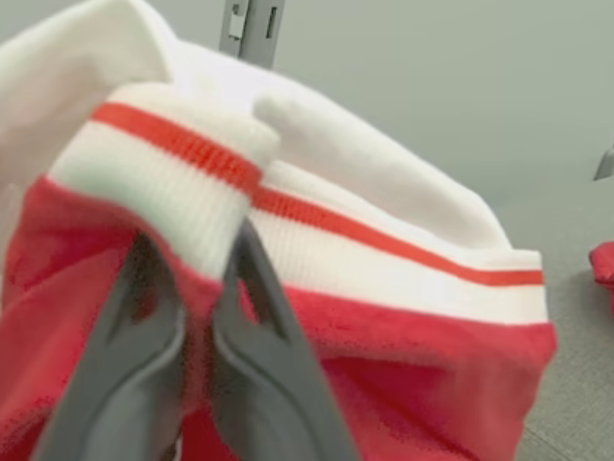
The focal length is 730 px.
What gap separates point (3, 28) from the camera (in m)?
0.573

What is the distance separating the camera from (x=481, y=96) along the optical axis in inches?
44.88

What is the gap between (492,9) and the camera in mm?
1058

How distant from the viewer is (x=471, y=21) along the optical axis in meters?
1.037

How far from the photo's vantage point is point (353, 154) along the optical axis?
128 mm

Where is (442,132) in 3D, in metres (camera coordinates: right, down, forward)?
(0.196, -0.147, 1.110)

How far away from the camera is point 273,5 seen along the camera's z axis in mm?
780

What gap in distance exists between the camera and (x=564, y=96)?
131.2 cm

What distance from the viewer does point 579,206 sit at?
0.826 meters

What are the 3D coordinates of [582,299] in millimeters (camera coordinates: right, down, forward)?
(212, 52, 613)

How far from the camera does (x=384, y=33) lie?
923mm
